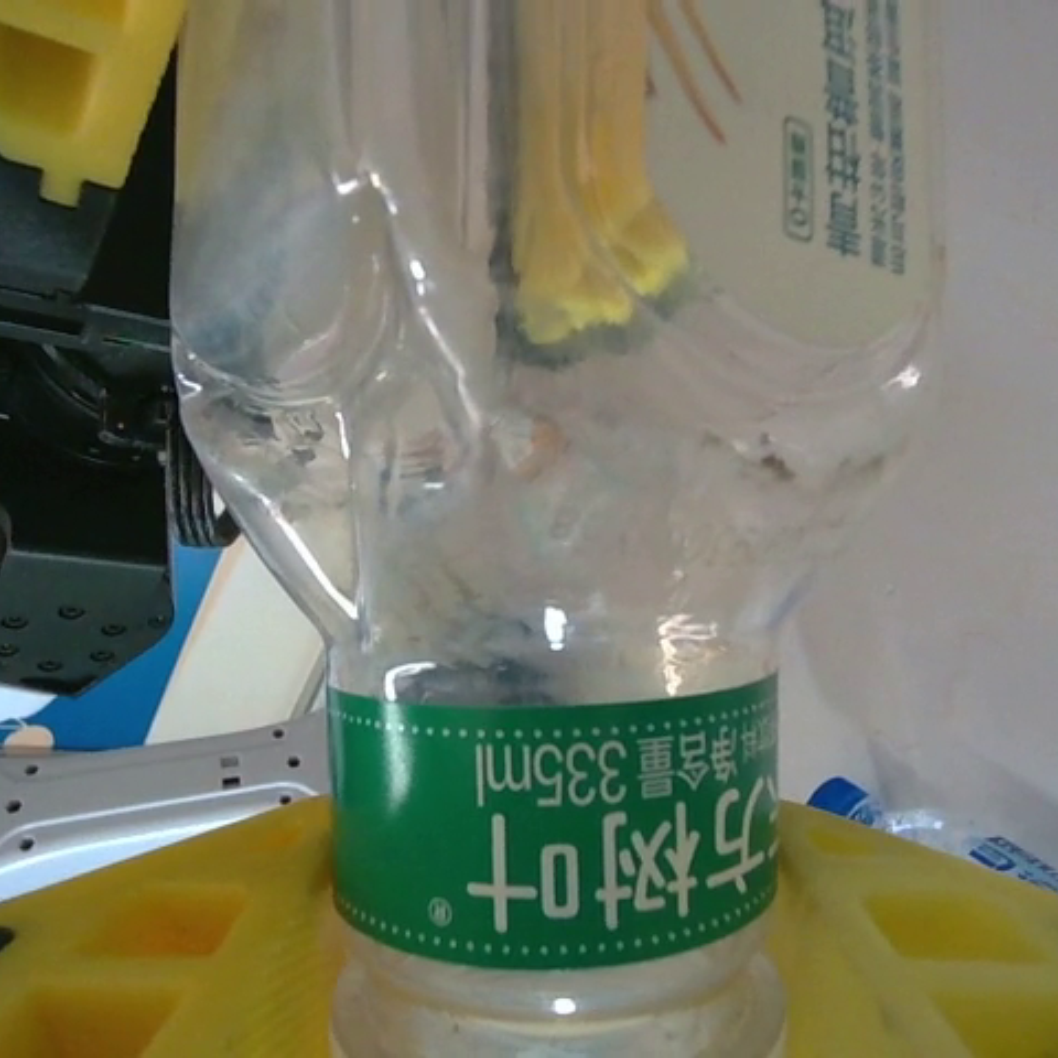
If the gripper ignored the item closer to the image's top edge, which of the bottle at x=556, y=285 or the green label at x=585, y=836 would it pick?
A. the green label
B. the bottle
A

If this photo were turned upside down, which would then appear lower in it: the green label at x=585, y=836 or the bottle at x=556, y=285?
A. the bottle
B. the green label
A

